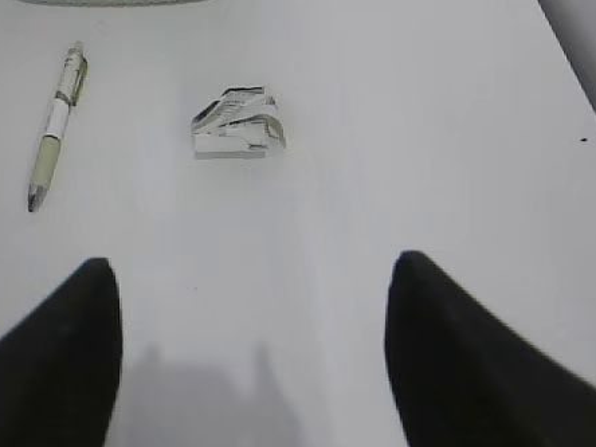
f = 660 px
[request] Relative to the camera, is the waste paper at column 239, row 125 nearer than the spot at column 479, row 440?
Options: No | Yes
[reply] No
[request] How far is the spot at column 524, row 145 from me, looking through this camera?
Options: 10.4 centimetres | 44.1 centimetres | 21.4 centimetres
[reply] 44.1 centimetres
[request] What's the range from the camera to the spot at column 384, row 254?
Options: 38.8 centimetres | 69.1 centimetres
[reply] 38.8 centimetres
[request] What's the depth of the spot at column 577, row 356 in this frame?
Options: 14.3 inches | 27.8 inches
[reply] 14.3 inches
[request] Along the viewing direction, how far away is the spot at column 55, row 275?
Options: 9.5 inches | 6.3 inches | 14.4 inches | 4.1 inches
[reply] 14.4 inches
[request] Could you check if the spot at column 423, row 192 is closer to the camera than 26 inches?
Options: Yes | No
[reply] Yes
